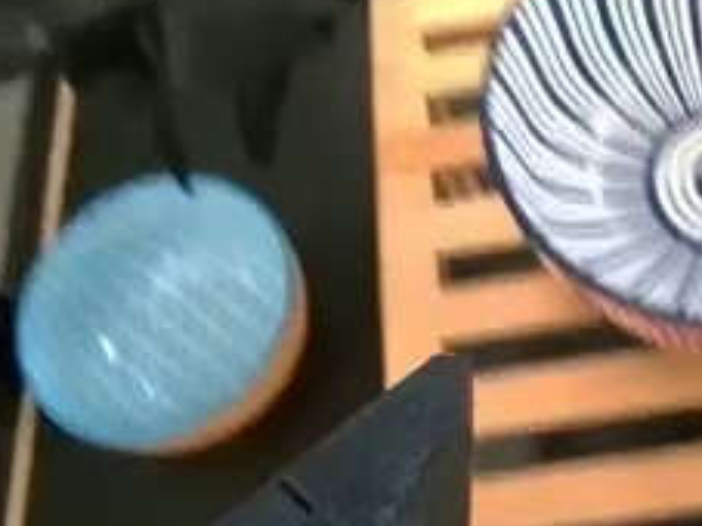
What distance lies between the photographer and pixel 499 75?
0.764 feet

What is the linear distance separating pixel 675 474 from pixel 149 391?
0.26 meters

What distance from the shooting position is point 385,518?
0.07 metres

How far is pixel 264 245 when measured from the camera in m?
0.45

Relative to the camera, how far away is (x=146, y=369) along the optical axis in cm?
44.6

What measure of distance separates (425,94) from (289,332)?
160 millimetres

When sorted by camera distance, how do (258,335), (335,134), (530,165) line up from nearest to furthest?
(530,165) → (258,335) → (335,134)

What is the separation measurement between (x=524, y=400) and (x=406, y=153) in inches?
3.30

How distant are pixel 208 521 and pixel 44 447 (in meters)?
0.09

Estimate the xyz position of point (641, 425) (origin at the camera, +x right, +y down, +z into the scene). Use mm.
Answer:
(74, 42, 249)

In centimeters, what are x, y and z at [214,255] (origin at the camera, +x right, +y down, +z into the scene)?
(-5.7, -0.4, 46.2)

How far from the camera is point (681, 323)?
8.00 inches

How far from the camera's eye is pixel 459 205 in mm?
287

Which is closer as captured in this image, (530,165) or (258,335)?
(530,165)

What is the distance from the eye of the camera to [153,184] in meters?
0.48

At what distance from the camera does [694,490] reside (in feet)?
0.77

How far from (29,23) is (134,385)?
0.15 meters

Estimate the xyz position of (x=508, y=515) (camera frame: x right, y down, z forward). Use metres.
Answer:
(0.039, 0.062, 0.248)

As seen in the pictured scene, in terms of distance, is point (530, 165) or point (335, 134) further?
point (335, 134)

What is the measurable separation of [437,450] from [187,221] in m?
0.40

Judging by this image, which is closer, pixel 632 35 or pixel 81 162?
pixel 632 35

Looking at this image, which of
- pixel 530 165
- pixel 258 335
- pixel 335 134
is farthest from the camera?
pixel 335 134

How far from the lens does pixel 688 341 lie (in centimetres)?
21.6
